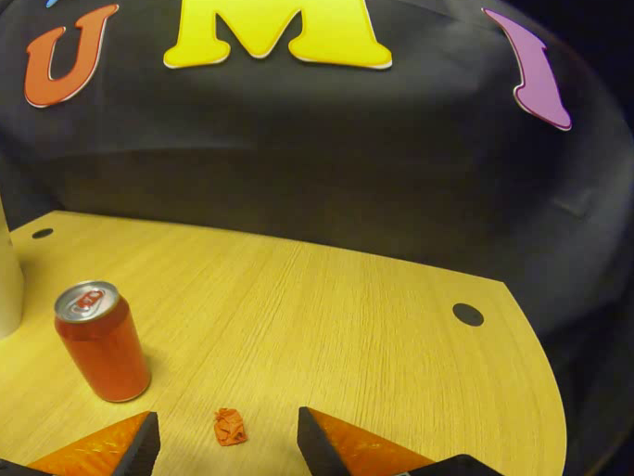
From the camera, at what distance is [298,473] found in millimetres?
161

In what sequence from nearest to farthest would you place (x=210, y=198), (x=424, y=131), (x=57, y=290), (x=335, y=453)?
(x=335, y=453), (x=57, y=290), (x=424, y=131), (x=210, y=198)

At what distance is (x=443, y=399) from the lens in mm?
255

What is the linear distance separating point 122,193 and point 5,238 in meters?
0.29

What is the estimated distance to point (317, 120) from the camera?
1.376ft

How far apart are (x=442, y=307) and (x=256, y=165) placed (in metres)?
0.39

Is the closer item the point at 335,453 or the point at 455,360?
the point at 335,453

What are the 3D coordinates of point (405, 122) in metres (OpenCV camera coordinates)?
(0.144, -0.198, 0.406)

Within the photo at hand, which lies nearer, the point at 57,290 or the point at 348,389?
the point at 348,389

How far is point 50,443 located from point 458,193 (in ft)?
2.08

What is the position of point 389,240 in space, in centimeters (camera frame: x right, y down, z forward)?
(13.3, 0.2, 53.2)

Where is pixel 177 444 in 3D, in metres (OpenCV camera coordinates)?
(-0.098, 0.183, 0.160)

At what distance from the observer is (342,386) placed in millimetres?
258

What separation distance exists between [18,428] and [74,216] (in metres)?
0.61

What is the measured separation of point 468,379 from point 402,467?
272 mm

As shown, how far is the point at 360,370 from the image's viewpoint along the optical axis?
283 millimetres

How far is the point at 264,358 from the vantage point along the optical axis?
0.28 metres

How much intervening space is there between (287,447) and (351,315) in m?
0.21

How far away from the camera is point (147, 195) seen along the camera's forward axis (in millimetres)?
514

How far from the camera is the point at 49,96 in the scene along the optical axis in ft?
1.23

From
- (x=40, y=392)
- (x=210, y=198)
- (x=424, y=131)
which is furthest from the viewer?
(x=210, y=198)

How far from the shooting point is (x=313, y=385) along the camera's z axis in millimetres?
254

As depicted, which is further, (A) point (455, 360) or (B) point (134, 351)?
(A) point (455, 360)
